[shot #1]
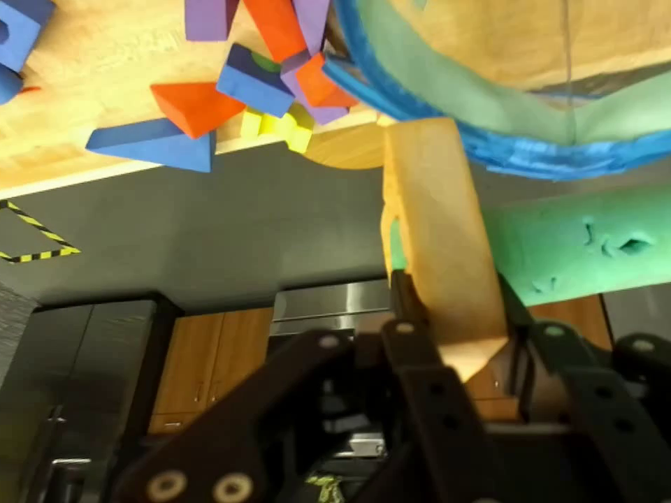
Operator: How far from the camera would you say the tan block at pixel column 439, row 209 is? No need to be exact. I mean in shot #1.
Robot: around 161 millimetres
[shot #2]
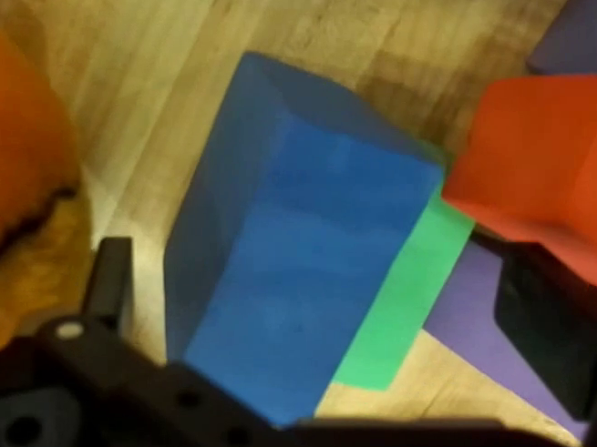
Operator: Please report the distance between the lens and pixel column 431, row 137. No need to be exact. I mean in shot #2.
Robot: around 225 millimetres
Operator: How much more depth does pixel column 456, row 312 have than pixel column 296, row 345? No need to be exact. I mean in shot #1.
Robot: around 28 millimetres
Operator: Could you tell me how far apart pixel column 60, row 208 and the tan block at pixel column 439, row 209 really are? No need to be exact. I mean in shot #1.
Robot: around 2550 millimetres
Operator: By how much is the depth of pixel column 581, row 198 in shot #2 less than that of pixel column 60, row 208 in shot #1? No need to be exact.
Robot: 2212 millimetres
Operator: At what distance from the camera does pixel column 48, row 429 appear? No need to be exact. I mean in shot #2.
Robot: around 110 millimetres
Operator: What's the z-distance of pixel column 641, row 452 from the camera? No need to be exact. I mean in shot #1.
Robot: around 77 millimetres
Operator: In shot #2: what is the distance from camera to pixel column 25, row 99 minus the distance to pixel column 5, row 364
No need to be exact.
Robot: around 32 millimetres
